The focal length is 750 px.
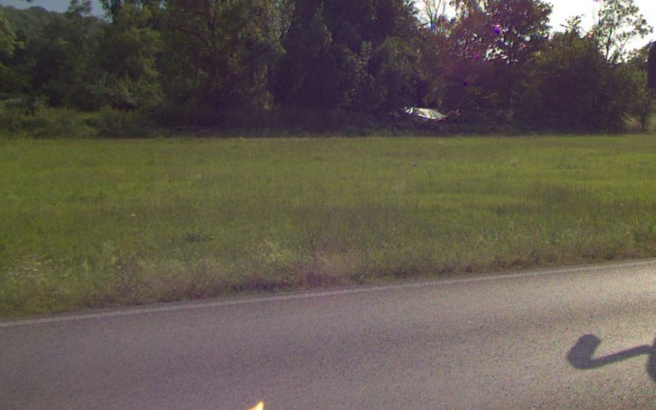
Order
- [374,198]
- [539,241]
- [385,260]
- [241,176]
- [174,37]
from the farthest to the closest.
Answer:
[174,37], [241,176], [374,198], [539,241], [385,260]

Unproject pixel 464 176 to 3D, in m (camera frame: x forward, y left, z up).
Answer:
(22.44, -4.17, 0.81)

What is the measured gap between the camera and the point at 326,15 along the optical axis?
5382 centimetres

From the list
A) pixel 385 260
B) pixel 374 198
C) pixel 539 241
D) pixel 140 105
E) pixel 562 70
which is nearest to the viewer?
pixel 385 260

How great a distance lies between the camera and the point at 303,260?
816 cm

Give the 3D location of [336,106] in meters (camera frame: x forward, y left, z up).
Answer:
(48.19, -0.65, 6.07)

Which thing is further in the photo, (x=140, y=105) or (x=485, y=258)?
(x=140, y=105)

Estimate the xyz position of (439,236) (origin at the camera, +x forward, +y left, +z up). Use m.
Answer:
(10.54, -1.58, -0.43)

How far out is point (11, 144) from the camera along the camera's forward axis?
29550 millimetres

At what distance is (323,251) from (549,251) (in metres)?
2.83

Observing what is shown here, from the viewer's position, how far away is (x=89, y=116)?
40.5 meters

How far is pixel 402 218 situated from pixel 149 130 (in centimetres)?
2928

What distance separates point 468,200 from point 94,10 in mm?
36674

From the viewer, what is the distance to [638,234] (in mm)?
10090

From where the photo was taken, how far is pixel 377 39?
52.3 m

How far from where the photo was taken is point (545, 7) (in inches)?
2514

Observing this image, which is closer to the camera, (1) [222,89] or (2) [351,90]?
(1) [222,89]

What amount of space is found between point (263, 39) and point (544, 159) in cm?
2381

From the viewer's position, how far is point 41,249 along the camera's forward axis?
10590mm

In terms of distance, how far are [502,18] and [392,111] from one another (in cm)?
1932

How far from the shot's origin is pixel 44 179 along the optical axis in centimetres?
1975

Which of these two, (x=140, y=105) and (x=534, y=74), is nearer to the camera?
(x=140, y=105)

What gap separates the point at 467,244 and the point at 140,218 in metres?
5.58
